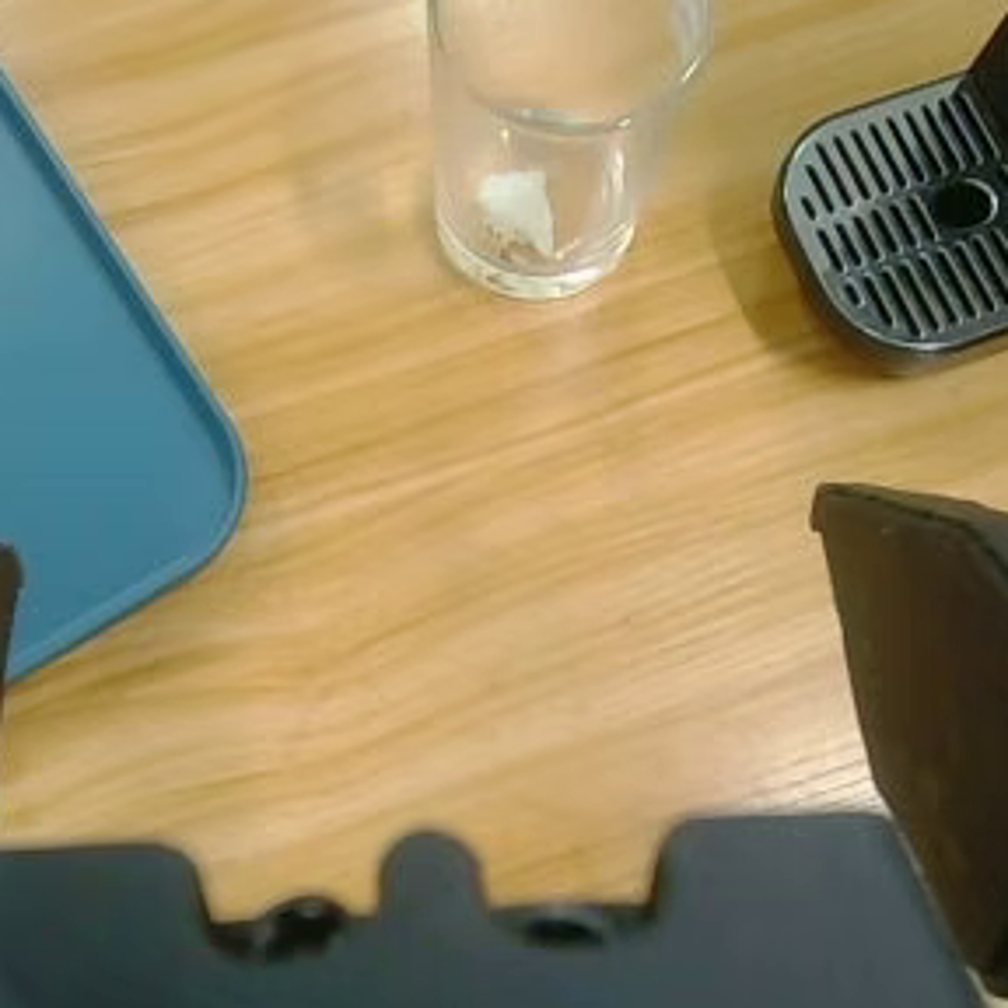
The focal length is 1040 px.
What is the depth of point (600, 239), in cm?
30.7
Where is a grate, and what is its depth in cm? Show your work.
Position in the image: (925, 250)
Opposite edges: (846, 114), (983, 342)
Apparent span = sqrt((983 - 846)^2 + (342 - 114)^2) = 266 px
True span ≈ 8.2 cm
Depth = focal length * true span / apparent span = 1040 * 8.2 / 266 = 32.1 cm
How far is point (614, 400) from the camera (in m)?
0.32
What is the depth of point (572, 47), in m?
0.30
